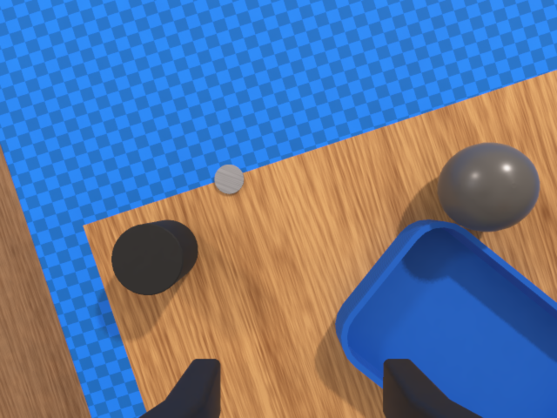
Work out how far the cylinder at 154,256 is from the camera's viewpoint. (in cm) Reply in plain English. Relative to the camera, the cylinder at 154,256 sits at a depth of 22.2cm.
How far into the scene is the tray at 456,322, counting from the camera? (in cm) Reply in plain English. In camera coordinates, the tray at 456,322 has a depth of 26.5cm.
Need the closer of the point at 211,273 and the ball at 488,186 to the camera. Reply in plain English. When the point at 211,273 and the ball at 488,186 are compared by distance to the camera, the closer is the ball at 488,186.
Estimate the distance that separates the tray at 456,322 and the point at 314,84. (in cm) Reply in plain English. In the real scene, the tray at 456,322 and the point at 314,84 are separated by 19.8cm, point to point.
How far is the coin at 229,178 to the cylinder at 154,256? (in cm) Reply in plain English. The vector from the coin at 229,178 to the cylinder at 154,256 has a length of 7.5cm.
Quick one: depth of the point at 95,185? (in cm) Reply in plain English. Along the camera's viewing axis, the point at 95,185 is 26.4cm out.
